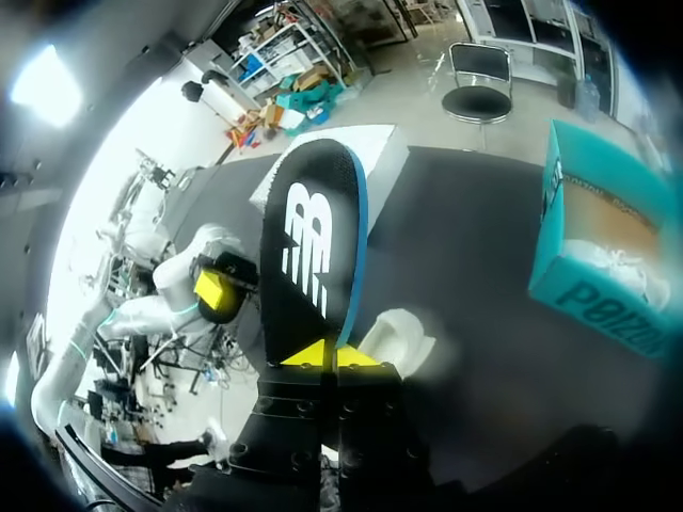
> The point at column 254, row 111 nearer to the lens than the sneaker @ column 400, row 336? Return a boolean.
False
